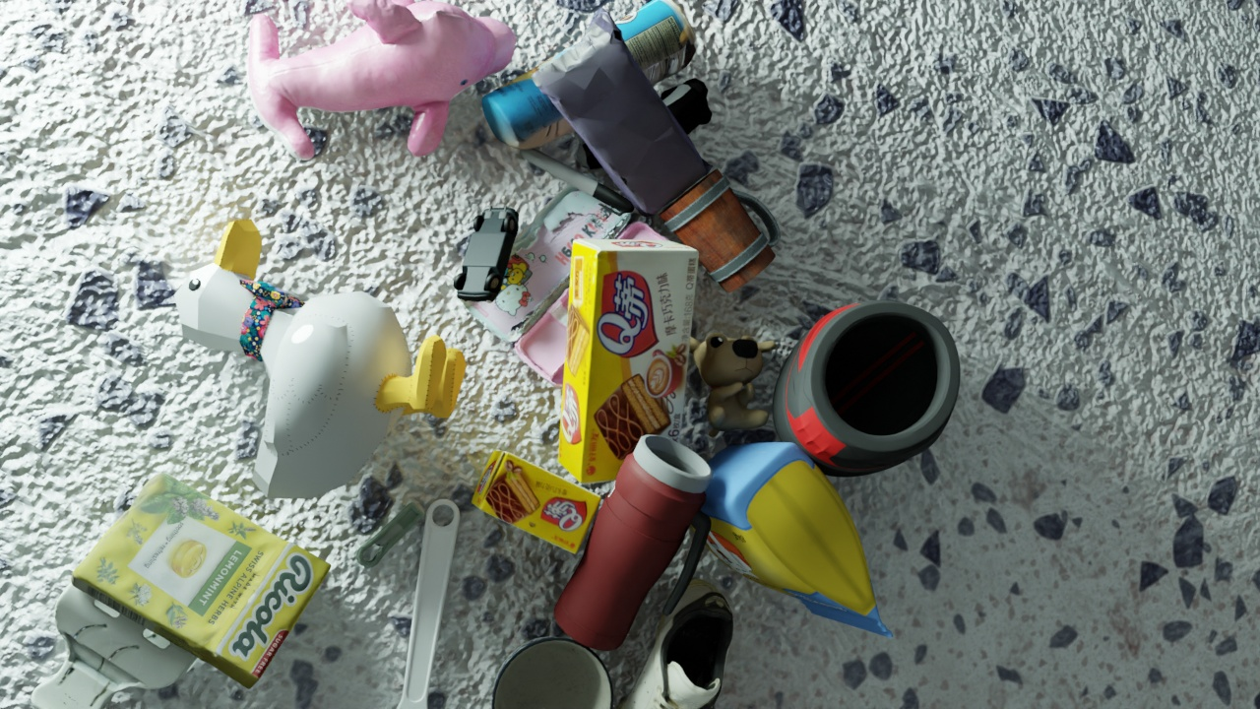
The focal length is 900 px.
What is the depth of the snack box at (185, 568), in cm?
79.5
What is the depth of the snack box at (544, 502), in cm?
88.1
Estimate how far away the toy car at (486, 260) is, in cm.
90.5
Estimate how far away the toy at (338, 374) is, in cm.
82.2
